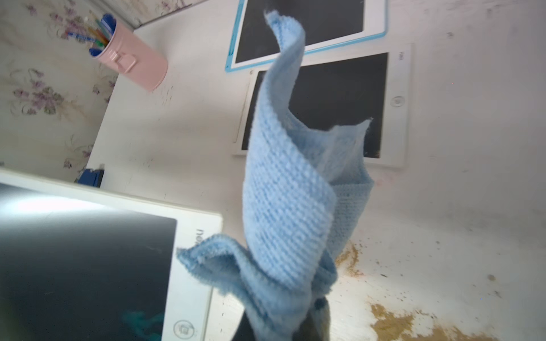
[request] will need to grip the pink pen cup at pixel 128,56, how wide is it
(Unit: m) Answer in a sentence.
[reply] The pink pen cup at pixel 128,56 has a width of 0.081 m.
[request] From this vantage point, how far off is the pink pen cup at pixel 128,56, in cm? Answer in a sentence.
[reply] From the lens, the pink pen cup at pixel 128,56 is about 40.8 cm away.
